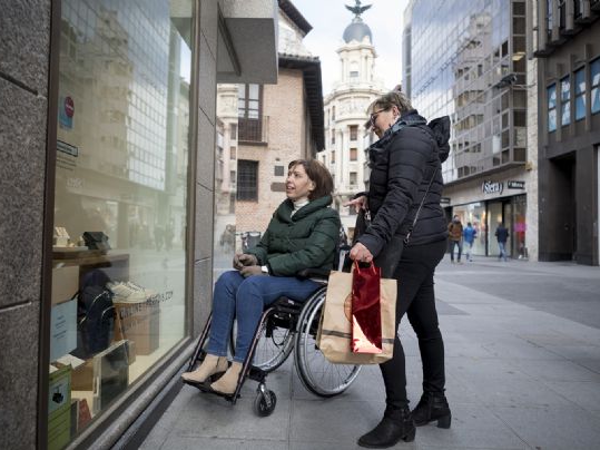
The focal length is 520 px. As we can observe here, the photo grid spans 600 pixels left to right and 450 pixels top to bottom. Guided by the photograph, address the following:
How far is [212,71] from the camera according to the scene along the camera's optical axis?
16.8ft

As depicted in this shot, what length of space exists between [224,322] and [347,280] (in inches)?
37.1

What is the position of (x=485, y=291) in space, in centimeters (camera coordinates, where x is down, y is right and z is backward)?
(133, 372, -1052)

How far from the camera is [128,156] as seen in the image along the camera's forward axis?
329 centimetres

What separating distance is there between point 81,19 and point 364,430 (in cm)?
267

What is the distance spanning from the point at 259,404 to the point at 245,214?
22.9 m

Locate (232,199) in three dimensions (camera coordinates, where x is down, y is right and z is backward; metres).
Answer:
(-0.92, -2.49, -19.04)

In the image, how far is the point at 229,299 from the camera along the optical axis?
3290mm

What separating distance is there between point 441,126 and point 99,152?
1.97 metres

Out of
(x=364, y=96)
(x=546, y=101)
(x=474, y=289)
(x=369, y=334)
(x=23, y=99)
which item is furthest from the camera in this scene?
(x=364, y=96)

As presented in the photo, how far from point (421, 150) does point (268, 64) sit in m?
5.40

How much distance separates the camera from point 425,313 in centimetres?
312

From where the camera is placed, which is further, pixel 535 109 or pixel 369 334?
pixel 535 109

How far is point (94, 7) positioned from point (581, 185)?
20465 millimetres

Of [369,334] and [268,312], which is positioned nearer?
[369,334]

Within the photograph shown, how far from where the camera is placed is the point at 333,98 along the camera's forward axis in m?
75.4

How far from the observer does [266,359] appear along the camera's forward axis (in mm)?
4537

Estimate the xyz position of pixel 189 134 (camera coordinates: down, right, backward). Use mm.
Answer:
(-757, -921, -4332)

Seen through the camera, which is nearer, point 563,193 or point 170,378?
point 170,378

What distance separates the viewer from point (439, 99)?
34402mm

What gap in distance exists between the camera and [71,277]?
2389mm

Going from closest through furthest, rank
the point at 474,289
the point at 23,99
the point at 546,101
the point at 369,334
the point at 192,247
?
1. the point at 23,99
2. the point at 369,334
3. the point at 192,247
4. the point at 474,289
5. the point at 546,101

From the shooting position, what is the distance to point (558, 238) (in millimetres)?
22093
